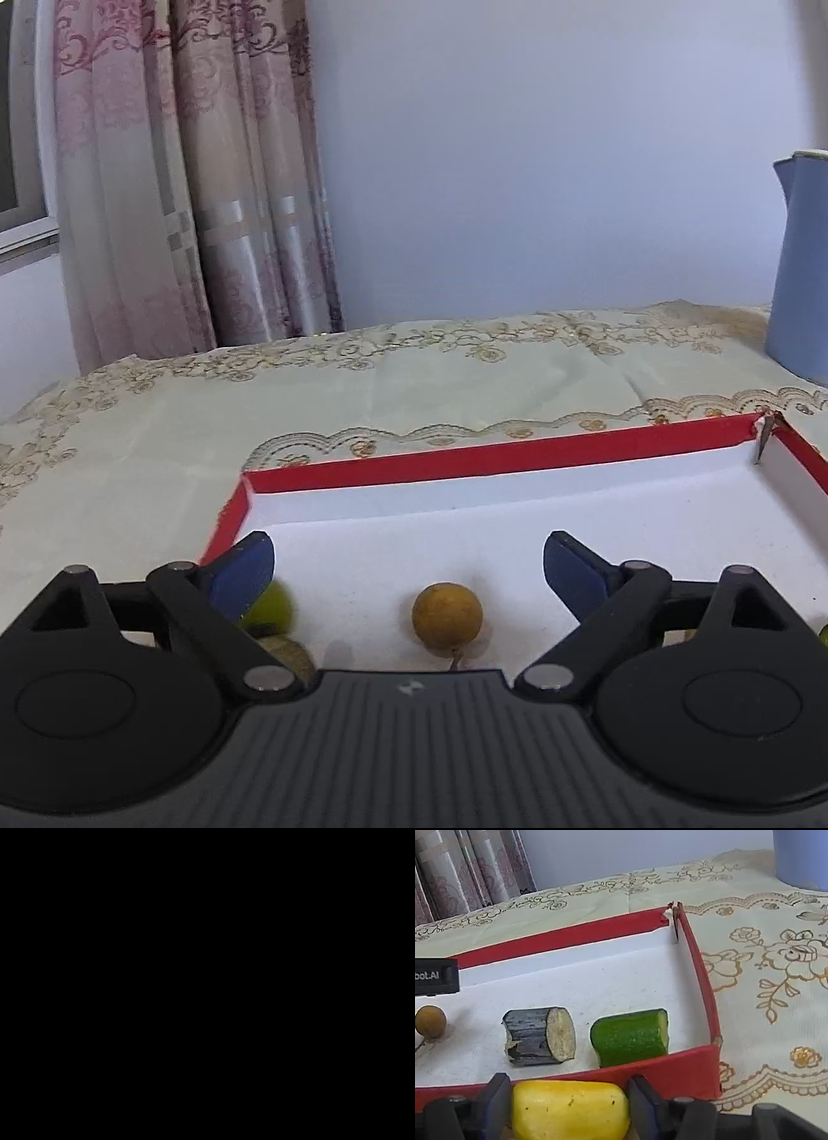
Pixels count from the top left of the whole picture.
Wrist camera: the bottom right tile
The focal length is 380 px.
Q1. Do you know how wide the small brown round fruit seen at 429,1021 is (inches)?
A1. ~1.2 in.

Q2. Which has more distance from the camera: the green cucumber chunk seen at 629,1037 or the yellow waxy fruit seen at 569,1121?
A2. The green cucumber chunk.

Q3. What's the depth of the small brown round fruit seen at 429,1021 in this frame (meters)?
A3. ~0.293 m.

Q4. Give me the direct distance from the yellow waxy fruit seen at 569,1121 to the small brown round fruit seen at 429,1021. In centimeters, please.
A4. ~20.7 cm.

